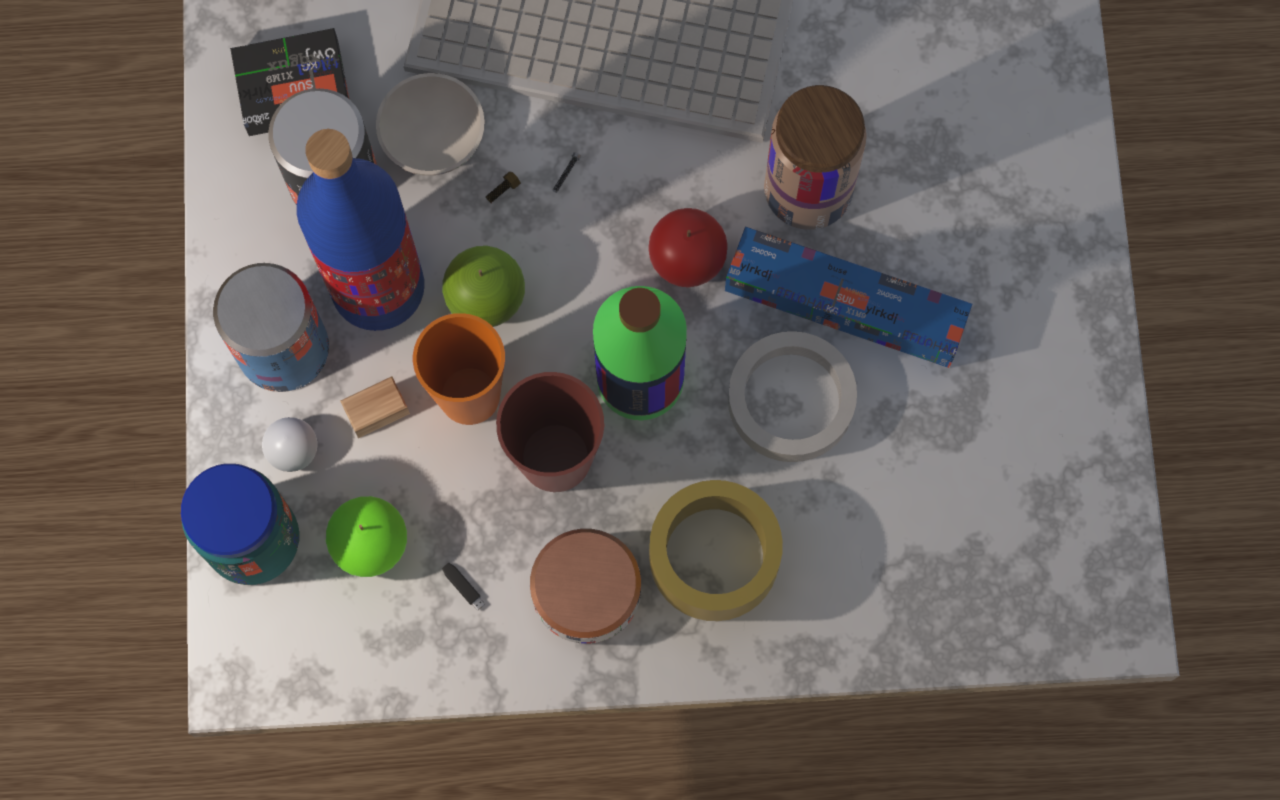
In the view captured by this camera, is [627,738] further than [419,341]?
Yes

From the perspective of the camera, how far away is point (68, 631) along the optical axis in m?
2.498

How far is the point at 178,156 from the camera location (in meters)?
2.640

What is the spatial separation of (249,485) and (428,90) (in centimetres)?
38.3

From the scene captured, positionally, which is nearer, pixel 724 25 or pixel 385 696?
pixel 385 696

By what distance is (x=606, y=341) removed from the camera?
5.559ft

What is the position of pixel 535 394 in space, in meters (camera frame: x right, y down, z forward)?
(-0.079, -0.004, 1.755)

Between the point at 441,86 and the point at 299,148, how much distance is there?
0.161 meters

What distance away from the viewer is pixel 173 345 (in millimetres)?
2582

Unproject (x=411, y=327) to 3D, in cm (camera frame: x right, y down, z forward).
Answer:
(-18.3, -5.8, 184.8)

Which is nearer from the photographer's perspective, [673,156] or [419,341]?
[419,341]

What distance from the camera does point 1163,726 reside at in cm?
246.8

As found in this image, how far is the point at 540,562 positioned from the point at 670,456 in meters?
0.140

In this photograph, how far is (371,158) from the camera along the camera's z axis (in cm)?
182.4

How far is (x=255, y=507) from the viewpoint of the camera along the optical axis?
1695mm

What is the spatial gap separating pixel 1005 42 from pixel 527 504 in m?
0.553

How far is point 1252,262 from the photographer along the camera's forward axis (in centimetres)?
260.3
